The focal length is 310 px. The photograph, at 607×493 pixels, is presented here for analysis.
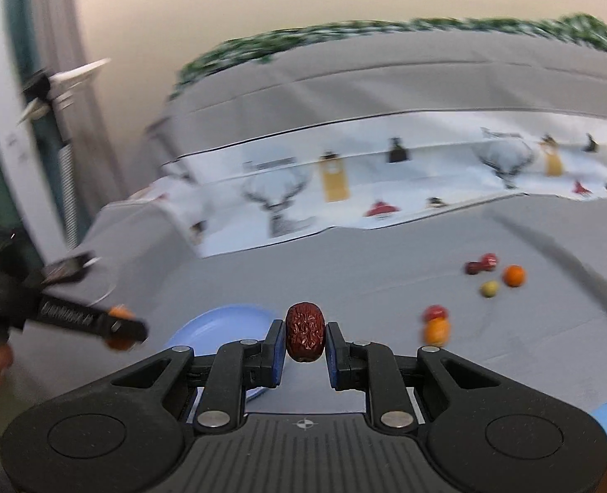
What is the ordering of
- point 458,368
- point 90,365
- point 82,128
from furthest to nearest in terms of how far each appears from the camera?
point 82,128, point 90,365, point 458,368

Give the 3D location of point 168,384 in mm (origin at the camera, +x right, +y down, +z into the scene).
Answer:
(-34, 34, 67)

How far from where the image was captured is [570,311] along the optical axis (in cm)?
32.9

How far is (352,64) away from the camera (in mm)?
652

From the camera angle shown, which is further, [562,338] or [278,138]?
[278,138]

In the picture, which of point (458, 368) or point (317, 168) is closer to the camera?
point (458, 368)

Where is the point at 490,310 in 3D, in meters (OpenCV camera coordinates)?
(0.274, 0.093, 0.390)

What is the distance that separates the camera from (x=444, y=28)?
62.9cm

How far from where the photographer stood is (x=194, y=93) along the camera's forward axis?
748mm

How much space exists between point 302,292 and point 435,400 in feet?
1.536

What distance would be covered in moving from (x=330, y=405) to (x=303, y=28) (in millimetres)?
913

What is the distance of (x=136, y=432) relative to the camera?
4.7 centimetres

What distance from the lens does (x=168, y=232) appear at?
0.628 m

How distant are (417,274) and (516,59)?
639 millimetres

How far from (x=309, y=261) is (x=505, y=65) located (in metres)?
0.698

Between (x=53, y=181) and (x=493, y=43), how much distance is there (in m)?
1.409

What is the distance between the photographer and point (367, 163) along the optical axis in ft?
2.357

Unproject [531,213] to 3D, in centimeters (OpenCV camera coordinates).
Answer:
(48.4, -7.4, 53.2)

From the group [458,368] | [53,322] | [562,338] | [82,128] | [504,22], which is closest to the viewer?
[458,368]

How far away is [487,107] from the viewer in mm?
611

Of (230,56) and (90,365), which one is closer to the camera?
(90,365)

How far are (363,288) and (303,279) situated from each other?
0.115m

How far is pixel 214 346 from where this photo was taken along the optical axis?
0.445 metres
